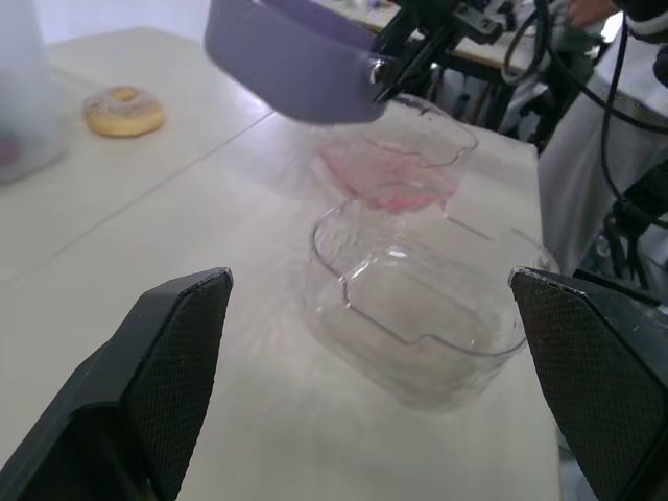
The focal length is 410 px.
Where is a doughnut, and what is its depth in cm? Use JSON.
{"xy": [123, 111], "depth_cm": 45.4}
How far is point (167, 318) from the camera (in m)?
0.069
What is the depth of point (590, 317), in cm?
7.1
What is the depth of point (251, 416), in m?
0.243
